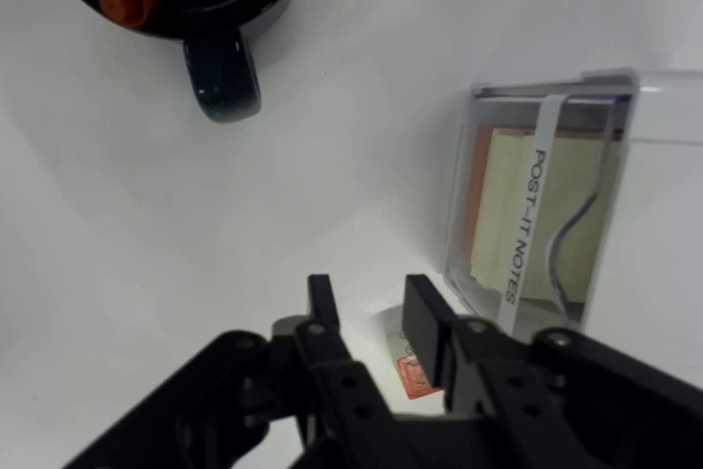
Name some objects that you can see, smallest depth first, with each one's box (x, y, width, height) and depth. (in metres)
1. dark green mug: [83, 0, 207, 123], 0.179 m
2. orange object: [459, 125, 36, 135], 0.270 m

